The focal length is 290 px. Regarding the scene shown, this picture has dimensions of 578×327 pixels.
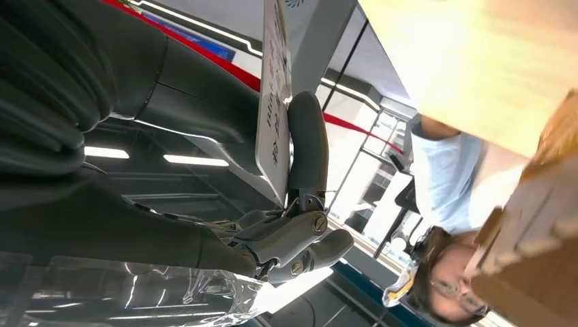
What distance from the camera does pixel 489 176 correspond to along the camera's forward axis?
0.643 metres

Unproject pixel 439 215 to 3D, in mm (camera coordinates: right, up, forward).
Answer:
(375, -120, 724)

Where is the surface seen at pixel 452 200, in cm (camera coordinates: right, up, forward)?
(38.5, -7.8, 68.5)

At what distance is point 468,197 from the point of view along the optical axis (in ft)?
2.235

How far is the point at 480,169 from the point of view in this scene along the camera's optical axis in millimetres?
650

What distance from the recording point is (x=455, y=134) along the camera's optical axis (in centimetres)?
61.3

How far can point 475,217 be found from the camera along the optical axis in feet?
2.313

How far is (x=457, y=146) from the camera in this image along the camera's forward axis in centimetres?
61.0

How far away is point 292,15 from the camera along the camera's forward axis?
3.318 feet

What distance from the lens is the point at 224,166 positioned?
6388 millimetres

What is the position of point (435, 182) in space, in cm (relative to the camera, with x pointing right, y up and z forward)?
(33.5, -3.6, 66.3)

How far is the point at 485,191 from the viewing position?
65.8 centimetres
